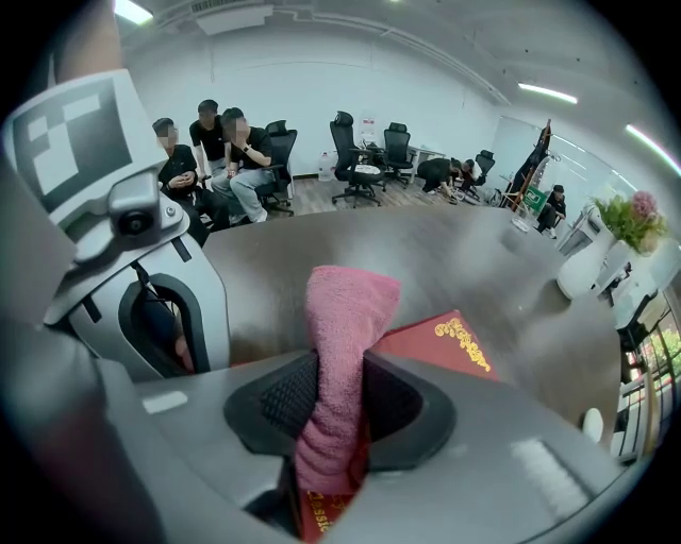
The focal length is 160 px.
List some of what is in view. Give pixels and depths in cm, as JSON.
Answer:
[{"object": "pink cloth", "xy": [346, 309], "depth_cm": 10.6}]

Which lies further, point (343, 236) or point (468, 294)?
point (343, 236)

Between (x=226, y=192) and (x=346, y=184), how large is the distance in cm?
193.3

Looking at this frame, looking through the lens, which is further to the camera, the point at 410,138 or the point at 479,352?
the point at 410,138

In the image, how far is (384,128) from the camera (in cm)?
229.5

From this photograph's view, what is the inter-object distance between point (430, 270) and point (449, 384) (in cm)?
21.8

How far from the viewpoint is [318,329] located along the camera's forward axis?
103 mm

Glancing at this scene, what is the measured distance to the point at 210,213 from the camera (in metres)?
1.12

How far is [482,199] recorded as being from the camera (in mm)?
2643

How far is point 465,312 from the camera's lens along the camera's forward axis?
186 millimetres

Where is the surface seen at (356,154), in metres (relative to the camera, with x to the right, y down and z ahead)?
(0.185, -1.327, 1.568)

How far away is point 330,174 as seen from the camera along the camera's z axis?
8.820 feet

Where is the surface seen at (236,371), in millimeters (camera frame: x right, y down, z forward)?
(-49, 47, 61)

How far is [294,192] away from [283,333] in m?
2.60

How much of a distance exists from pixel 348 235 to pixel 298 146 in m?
3.03

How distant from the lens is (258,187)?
1396mm

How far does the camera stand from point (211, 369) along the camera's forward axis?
0.07 meters

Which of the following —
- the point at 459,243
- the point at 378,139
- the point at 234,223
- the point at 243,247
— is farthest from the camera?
the point at 378,139
